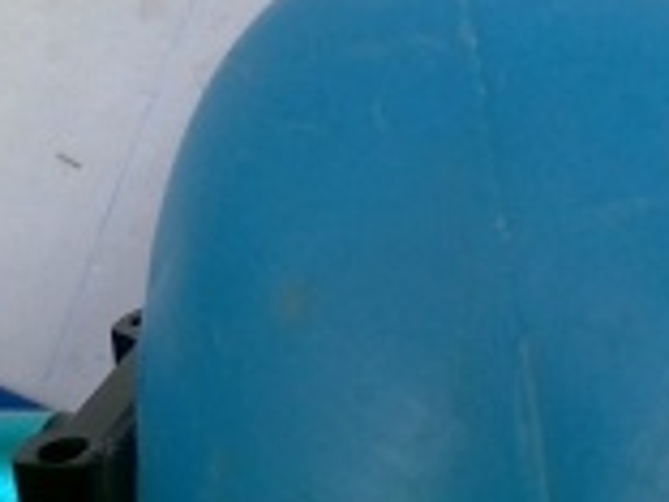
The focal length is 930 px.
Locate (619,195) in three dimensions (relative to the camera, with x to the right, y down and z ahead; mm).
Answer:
(21, -4, 68)

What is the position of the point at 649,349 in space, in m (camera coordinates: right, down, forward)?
(0.022, 0.007, 0.063)

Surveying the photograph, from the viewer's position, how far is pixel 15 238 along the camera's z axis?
22.4 cm

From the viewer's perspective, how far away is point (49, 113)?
0.216 meters

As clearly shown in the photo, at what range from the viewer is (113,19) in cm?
21.0

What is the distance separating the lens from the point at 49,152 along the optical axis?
0.218 metres

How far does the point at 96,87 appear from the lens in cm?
21.4

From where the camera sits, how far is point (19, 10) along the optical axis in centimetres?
21.1

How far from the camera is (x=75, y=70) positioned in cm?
21.3

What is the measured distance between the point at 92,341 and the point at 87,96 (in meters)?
0.057

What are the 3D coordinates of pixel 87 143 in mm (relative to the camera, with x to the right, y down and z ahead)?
(-54, -23, 217)

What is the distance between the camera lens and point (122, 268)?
22.3cm

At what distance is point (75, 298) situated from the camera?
226 mm
